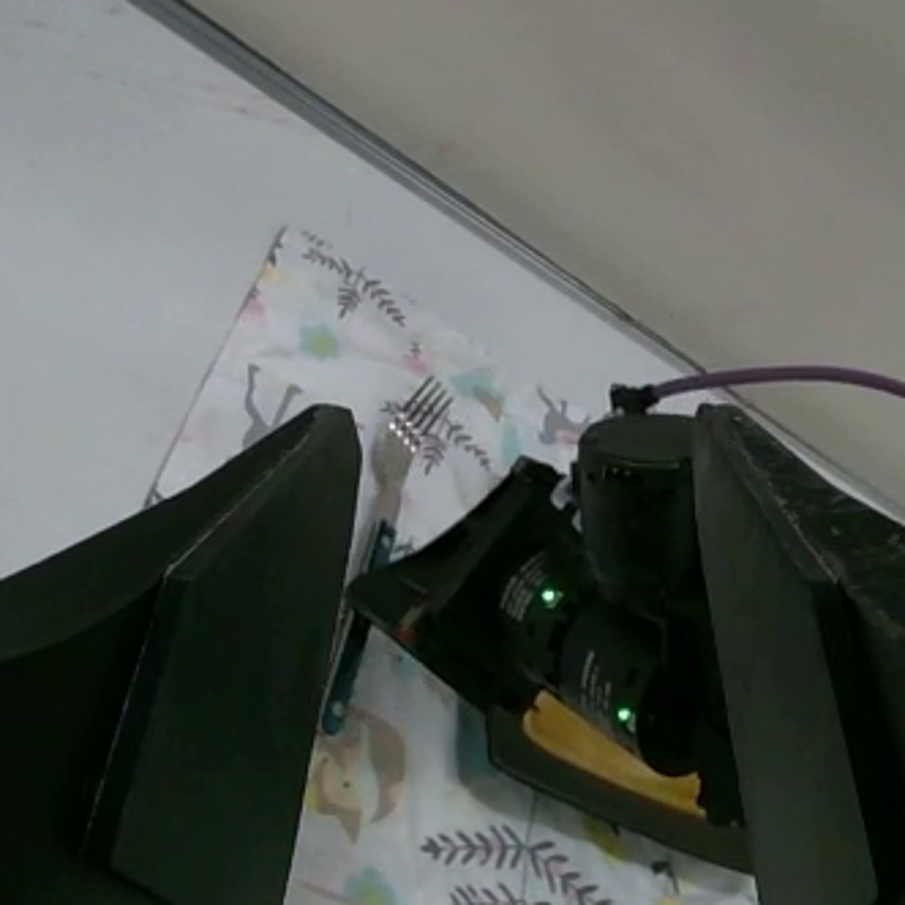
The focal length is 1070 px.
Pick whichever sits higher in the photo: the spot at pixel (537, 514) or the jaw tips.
The jaw tips.
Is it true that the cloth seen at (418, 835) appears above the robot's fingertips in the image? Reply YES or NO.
NO.
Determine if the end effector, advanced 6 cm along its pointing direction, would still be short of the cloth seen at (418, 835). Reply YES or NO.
NO.
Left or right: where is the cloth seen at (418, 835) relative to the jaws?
Left.
